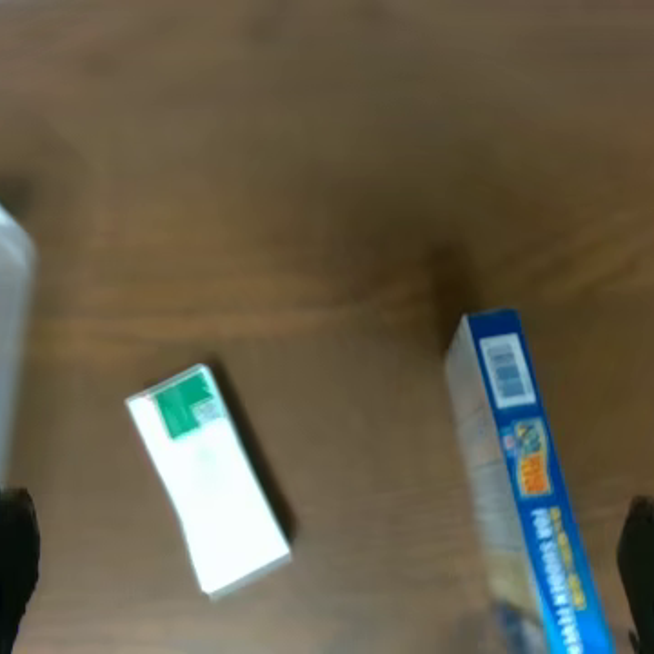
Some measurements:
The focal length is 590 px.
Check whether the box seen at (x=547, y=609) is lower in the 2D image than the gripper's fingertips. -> Yes
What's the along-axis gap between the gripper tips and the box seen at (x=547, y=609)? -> 4.1 in
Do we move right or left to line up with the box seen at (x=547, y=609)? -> Right
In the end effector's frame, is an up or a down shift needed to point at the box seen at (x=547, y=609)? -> Down
